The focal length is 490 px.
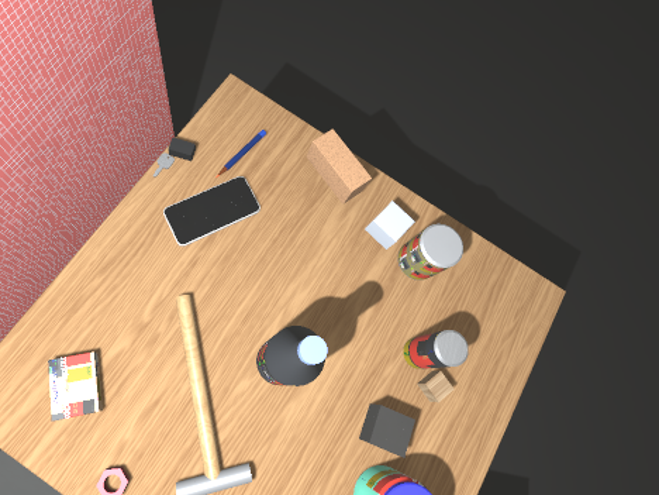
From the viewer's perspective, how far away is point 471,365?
883mm

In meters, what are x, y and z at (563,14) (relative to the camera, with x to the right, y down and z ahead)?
(0.984, -0.983, 2.120)

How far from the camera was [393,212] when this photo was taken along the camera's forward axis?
869mm

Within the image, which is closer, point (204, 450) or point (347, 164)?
point (204, 450)

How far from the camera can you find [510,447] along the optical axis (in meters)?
1.58

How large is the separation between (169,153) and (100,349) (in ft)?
1.17

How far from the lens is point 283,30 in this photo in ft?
5.92

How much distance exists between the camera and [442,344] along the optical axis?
2.426 feet

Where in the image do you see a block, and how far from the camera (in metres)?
(435,387), 0.823 metres

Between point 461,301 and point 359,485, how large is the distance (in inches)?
14.13

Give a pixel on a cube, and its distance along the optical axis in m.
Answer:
(390, 224), 0.861 m

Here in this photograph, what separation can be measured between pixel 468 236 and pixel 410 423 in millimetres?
367

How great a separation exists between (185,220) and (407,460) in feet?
1.77

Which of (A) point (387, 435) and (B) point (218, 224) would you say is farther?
(B) point (218, 224)

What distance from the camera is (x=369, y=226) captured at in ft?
2.90

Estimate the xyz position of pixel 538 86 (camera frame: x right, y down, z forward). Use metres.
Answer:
(0.821, -0.636, 1.986)

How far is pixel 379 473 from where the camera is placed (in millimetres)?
749

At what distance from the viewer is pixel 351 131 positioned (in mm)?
1750

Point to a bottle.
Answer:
(290, 357)

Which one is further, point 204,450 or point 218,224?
point 218,224
